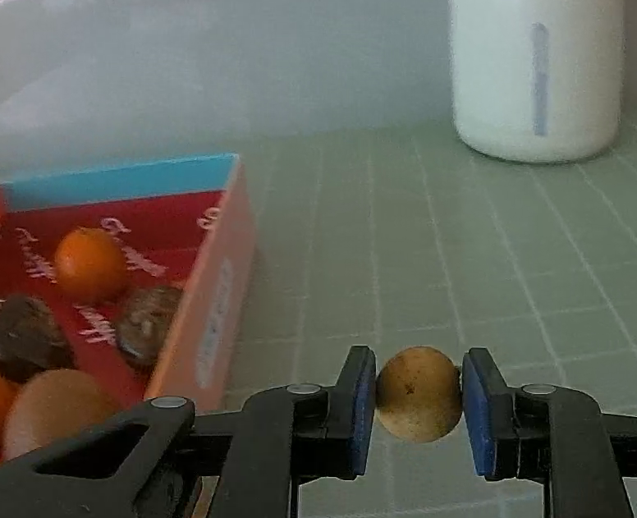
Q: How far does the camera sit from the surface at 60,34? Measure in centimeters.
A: 51.8 cm
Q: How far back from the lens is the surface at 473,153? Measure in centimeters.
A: 44.4 cm
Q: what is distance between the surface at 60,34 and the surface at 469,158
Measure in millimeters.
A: 392 mm
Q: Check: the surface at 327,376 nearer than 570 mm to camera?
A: yes
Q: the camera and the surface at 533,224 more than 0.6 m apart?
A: no
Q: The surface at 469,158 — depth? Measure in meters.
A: 0.436 m
